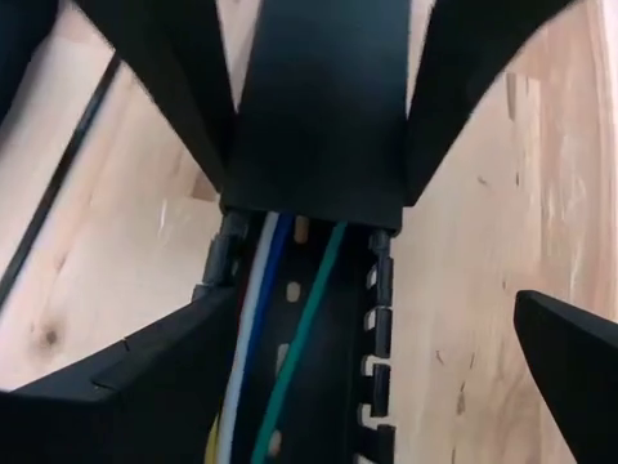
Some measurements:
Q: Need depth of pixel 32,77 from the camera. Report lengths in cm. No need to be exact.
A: It's about 18 centimeters away.
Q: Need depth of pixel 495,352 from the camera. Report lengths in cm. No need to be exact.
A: It's about 15 centimeters away.
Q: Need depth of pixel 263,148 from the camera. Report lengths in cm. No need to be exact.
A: It's about 12 centimeters away.
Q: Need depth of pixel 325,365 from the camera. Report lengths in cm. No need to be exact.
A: It's about 13 centimeters away.
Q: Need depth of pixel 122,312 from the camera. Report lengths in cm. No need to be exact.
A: It's about 15 centimeters away.
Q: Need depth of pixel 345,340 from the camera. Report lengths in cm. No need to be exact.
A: It's about 13 centimeters away.
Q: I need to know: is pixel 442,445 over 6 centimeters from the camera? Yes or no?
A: Yes
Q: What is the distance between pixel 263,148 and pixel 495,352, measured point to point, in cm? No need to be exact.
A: Roughly 11 centimeters in a straight line.
